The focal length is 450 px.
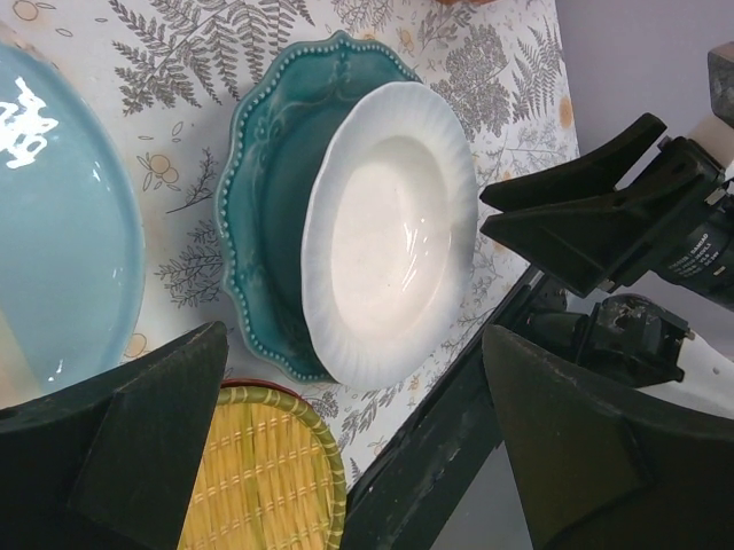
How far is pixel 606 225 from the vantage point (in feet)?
0.89

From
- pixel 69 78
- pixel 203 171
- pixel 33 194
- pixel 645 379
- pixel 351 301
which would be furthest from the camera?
pixel 645 379

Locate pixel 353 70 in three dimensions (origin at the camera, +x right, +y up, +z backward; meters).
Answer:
(-0.002, 0.115, -0.247)

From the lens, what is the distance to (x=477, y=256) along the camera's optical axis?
449 millimetres

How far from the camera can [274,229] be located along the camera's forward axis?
238 millimetres

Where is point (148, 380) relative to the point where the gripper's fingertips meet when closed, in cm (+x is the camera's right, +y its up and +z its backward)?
(-4.3, -0.4, 5.5)

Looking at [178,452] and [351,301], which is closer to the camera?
[178,452]

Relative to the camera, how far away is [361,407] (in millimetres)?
349

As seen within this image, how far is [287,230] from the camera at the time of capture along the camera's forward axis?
0.25 metres

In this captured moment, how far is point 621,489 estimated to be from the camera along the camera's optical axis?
0.07 m

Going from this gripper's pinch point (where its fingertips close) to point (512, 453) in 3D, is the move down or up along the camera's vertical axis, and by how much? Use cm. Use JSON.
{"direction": "down", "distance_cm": 2.9}

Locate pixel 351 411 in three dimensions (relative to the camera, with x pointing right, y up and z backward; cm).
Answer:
(-0.5, -10.1, -34.2)

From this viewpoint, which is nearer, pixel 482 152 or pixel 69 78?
pixel 69 78

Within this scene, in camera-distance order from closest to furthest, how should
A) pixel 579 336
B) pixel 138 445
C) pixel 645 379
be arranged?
pixel 138 445 < pixel 645 379 < pixel 579 336

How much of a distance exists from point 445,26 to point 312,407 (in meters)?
0.33

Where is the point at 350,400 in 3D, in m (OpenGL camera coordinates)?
(-0.006, -0.092, -0.340)

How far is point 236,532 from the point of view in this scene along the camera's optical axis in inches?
10.46

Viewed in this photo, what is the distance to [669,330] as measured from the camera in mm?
427

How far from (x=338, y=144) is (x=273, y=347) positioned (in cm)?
10.6

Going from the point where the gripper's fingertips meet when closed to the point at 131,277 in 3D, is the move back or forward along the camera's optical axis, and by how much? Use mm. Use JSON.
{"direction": "forward", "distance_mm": 56}

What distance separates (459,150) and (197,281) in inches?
7.48

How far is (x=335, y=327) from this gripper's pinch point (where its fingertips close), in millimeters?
89

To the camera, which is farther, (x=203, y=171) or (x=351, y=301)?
(x=351, y=301)

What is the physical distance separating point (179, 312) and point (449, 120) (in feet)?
0.66

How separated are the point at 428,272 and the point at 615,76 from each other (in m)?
0.44

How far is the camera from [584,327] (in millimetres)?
469

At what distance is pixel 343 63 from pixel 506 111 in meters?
0.28
